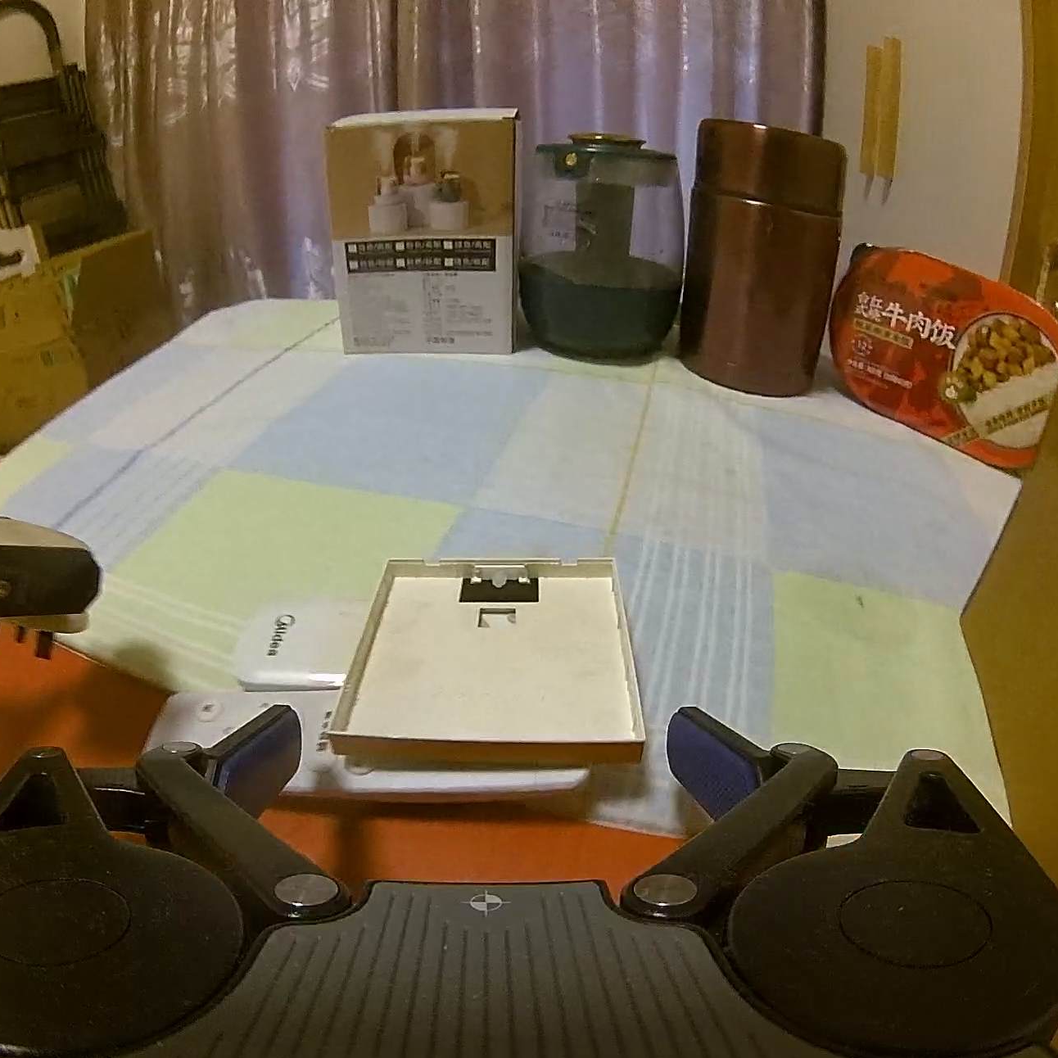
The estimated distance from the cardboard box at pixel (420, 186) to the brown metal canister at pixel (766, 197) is 23.1 cm.
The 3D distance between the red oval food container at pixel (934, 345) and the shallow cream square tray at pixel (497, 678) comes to 39.7 cm.
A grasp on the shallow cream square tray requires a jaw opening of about 8.7 cm.
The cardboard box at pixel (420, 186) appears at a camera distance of 35.7 cm.
